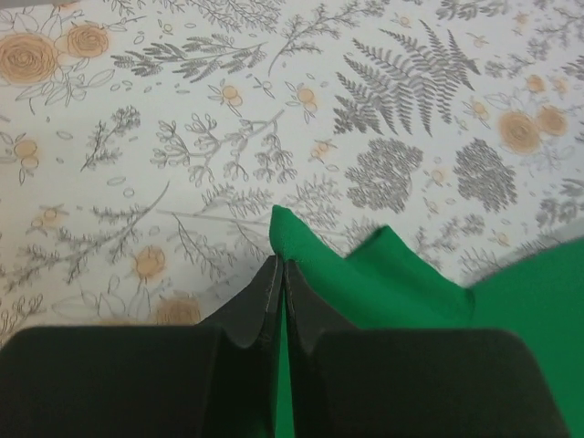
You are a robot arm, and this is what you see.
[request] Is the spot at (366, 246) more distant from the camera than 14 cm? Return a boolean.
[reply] True
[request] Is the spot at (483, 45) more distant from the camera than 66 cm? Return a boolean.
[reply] False
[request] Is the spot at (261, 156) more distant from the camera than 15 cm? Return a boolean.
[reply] True
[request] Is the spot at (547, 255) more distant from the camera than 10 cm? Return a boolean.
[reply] True
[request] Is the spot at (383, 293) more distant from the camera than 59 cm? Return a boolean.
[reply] False
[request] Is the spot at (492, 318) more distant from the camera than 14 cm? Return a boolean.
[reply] True
